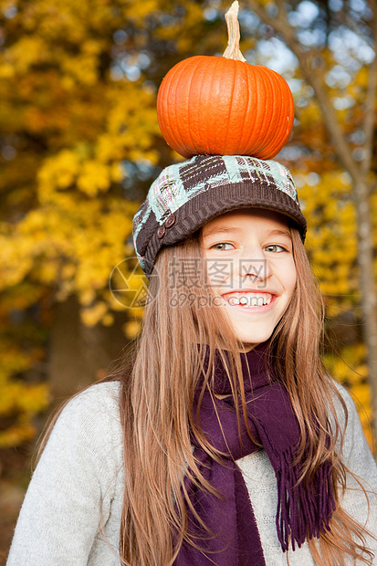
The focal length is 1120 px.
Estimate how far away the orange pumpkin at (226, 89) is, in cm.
120.4
